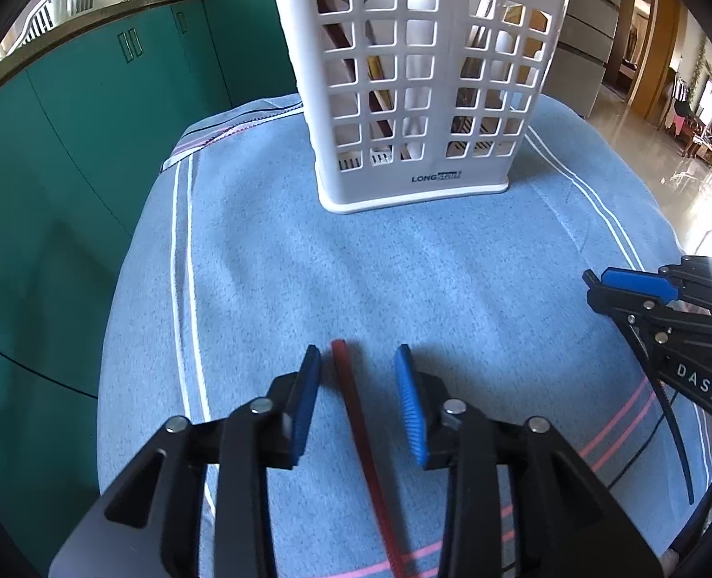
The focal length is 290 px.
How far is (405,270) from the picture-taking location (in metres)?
0.155

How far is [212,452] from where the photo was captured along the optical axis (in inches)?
2.58

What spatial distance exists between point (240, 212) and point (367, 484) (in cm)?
17.8

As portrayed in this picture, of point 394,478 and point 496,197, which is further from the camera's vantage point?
point 496,197

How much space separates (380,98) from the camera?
0.114 m

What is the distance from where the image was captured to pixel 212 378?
0.417 ft

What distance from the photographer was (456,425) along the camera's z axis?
0.072 m

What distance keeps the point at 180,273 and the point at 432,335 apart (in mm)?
155

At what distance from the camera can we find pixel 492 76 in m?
0.102

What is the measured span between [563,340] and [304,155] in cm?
21.9

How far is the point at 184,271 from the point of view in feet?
0.523

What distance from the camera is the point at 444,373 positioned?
0.126 metres

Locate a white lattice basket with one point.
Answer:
(422,101)

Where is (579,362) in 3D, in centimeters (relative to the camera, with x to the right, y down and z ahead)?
(12.4, 4.2, 12.0)

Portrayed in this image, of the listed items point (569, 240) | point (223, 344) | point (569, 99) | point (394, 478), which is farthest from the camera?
point (569, 99)

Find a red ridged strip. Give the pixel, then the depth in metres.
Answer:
[357,413], 0.119 metres

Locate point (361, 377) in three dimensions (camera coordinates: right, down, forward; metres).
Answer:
(0.002, 0.041, 0.127)

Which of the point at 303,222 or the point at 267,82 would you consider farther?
the point at 267,82

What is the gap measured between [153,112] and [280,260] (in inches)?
32.42
